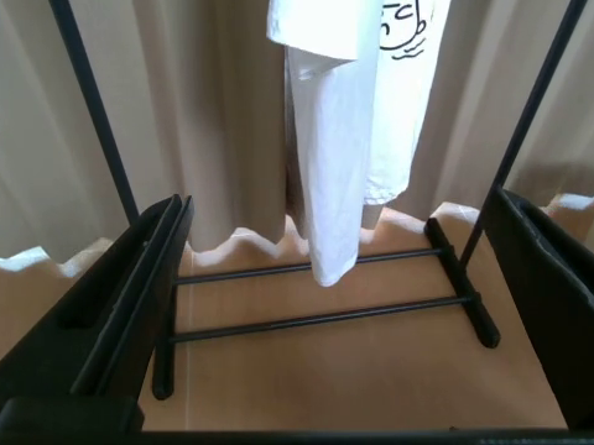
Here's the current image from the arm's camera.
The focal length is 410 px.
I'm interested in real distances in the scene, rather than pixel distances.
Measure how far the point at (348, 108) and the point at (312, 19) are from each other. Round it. 7 inches
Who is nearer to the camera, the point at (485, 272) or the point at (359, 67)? the point at (359, 67)
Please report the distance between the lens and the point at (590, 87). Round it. 38 inches
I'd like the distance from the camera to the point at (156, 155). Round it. 37 inches
